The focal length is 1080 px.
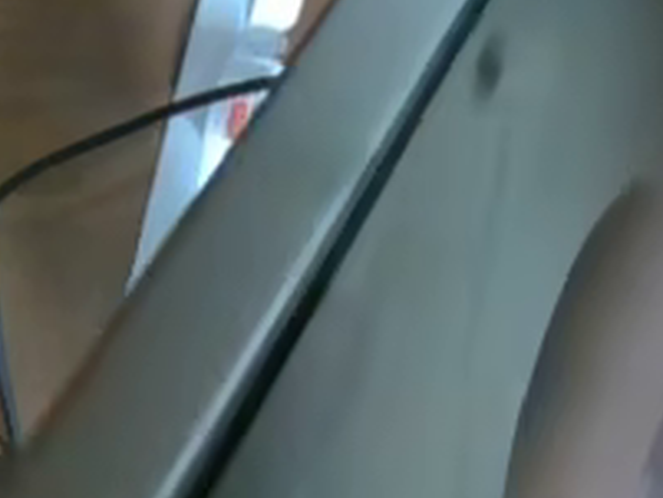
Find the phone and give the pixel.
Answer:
(463, 202)

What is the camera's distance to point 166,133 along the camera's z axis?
529 millimetres

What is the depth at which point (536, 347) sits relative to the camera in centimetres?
7.7

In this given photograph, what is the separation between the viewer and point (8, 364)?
477 mm

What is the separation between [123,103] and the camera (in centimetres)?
49.4

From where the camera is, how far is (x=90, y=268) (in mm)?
512

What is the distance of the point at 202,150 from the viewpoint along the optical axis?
0.52 meters

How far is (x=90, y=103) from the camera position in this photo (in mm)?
470

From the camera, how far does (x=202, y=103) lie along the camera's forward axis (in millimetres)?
503

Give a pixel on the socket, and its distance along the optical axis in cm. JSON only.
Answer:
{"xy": [222, 84], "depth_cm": 51.6}
